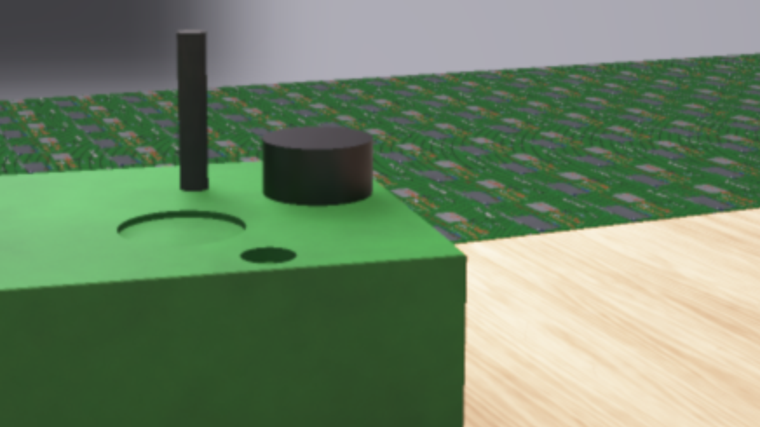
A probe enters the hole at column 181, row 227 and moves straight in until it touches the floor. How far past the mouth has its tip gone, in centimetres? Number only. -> 0.3
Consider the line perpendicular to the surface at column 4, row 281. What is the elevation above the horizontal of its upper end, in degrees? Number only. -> 89
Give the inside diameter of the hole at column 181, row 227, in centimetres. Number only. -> 4.8
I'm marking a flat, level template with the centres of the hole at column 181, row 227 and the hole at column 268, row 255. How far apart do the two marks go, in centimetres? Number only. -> 4.8
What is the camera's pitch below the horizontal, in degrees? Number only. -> 15
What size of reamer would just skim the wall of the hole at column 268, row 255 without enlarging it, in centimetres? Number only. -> 2.0
